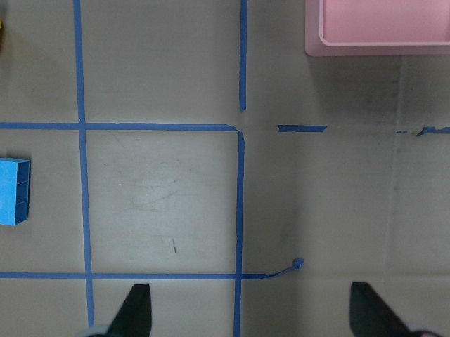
1. 20 centimeters forward along the gripper axis — would that still leave it short of the blue block? Return a boolean.
true
2. quick check: the blue block left or right of the tool tip
left
